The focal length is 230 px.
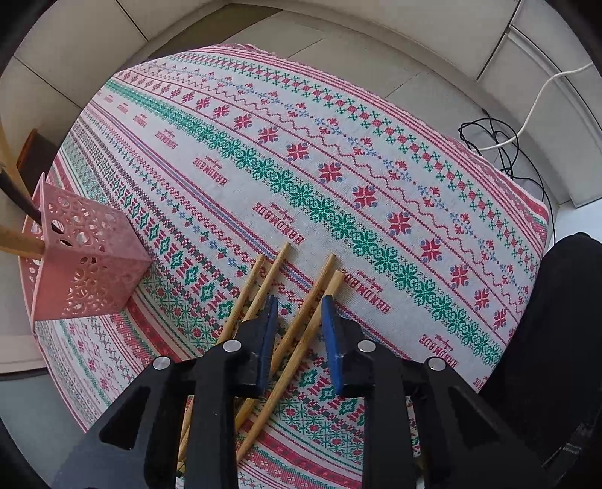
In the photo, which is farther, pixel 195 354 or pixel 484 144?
pixel 484 144

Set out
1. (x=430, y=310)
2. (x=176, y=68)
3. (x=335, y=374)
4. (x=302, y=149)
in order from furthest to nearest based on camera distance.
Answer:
(x=176, y=68), (x=302, y=149), (x=430, y=310), (x=335, y=374)

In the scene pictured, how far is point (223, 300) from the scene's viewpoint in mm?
148

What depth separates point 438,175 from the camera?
14.1cm

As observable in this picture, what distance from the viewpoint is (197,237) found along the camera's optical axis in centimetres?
15.8

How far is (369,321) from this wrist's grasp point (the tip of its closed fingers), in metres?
0.046

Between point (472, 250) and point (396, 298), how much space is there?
0.068 m

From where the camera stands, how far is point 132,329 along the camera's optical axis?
0.156 meters

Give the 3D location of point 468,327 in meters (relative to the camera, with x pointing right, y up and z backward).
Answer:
(0.118, -0.057, -0.125)

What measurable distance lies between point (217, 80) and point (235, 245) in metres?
0.174

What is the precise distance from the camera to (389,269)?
0.456 ft

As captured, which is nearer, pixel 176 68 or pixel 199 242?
pixel 199 242

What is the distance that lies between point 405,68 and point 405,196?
0.584 m

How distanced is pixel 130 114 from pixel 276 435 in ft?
1.214

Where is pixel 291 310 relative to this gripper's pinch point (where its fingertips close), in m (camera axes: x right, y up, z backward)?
(-0.006, -0.006, -0.013)

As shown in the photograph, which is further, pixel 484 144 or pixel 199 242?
pixel 484 144

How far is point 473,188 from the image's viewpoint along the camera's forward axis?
13.5 cm

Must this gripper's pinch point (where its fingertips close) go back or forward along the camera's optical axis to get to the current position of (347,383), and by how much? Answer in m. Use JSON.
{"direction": "back", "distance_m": 0.066}

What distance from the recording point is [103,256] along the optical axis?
0.358ft

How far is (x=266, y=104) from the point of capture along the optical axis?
0.547 feet

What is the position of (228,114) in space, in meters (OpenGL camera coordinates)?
(-0.063, 0.113, -0.170)

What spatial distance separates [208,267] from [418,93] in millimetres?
602

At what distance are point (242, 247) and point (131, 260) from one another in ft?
0.285

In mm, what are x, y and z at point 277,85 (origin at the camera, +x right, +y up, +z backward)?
(-21, 141, -168)

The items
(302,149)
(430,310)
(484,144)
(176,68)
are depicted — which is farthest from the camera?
(484,144)

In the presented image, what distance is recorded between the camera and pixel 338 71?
0.463 m

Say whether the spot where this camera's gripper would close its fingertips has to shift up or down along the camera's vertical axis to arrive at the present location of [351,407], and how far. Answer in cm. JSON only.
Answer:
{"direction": "down", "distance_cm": 7.6}
